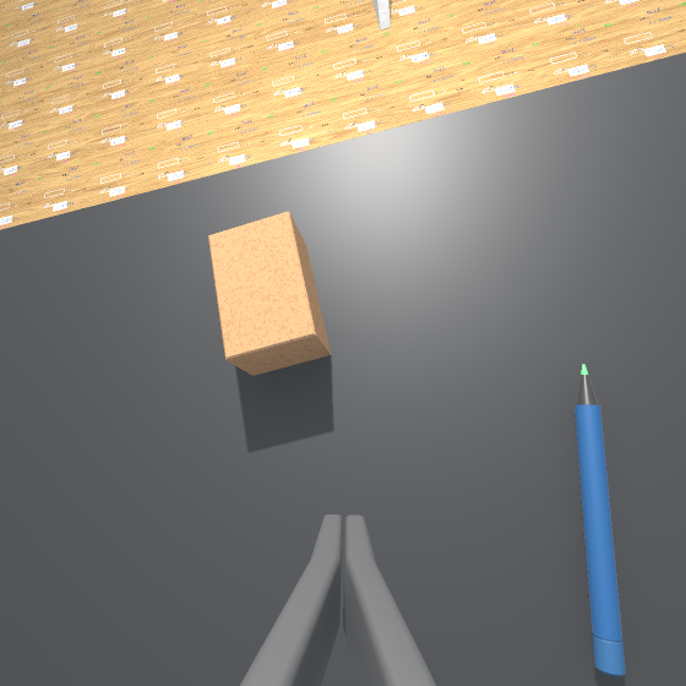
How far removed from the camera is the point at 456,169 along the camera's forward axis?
0.239 metres

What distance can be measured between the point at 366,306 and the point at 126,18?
2194 mm

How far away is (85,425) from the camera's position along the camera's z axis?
0.234 metres

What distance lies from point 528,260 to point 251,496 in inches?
6.99

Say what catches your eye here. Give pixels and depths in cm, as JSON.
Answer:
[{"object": "box", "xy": [267, 295], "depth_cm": 19.8}, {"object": "pen", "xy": [598, 533], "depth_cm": 17.1}]

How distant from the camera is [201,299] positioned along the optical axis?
0.244 metres

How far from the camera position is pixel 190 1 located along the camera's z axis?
1727 millimetres

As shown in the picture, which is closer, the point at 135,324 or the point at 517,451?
the point at 517,451

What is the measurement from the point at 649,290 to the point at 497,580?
147 millimetres

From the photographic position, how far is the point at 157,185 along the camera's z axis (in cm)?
148.6

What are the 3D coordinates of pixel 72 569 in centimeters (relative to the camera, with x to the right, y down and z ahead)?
(-13.1, 11.0, 21.3)

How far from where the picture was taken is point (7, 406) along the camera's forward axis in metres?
0.246

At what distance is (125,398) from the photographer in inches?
9.22

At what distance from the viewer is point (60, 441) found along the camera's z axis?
0.234 metres

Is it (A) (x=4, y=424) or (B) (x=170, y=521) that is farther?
(A) (x=4, y=424)

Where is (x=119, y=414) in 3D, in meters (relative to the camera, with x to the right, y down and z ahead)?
(-0.119, 0.038, 0.232)

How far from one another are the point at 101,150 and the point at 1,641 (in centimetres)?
175.8

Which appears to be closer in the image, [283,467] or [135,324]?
[283,467]
